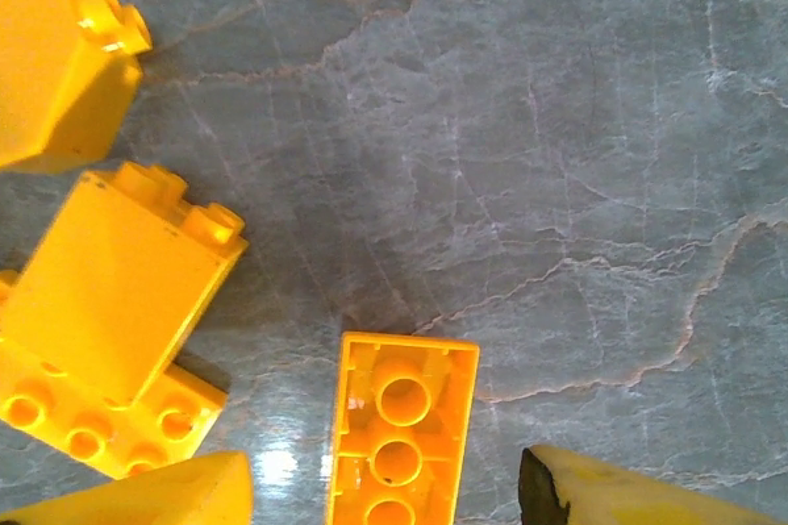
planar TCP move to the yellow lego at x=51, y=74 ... 6cm to the left, 7cm up.
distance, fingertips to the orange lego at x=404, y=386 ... 3cm.
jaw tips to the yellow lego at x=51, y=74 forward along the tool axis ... 3cm.
